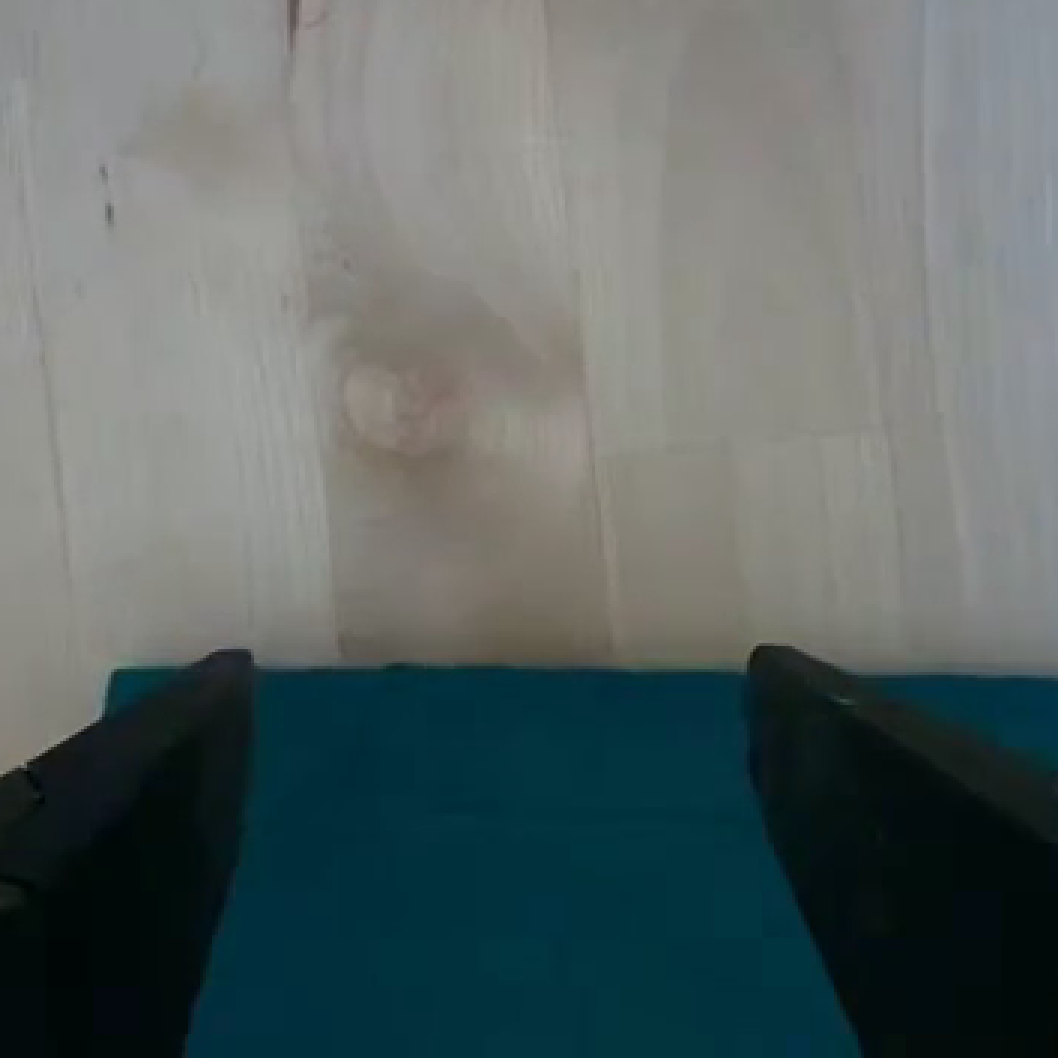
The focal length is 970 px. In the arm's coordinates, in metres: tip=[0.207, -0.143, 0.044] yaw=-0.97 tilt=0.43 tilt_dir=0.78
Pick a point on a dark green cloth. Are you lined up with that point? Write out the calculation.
Dark green cloth: at (467, 862)
Where the gripper would land: (477, 667)
Error right in the picture ~ -0.002 m
Error up in the picture ~ -0.029 m
Picture right, in the arm's axes = (cos(yaw), sin(yaw)) = (cos(-0.97), sin(-0.97)) = (0.565, -0.825)
Picture up, in the arm's axes = (-sin(yaw), cos(yaw)) = (0.825, 0.565)
Move = error right * picture right + error up * picture up = -0.002 * (0.565, -0.825) + (-0.029) * (0.825, 0.565) = (-0.025, -0.015) m
Target = tip + move = (0.207, -0.143) + (-0.025, -0.015) = (0.182, -0.158) m
Length of the move = sqrt((-0.025)**2 + (-0.015)**2) = 0.029 m
Lined up (within 0.02 m)? 0.029 >= 0.02, so no
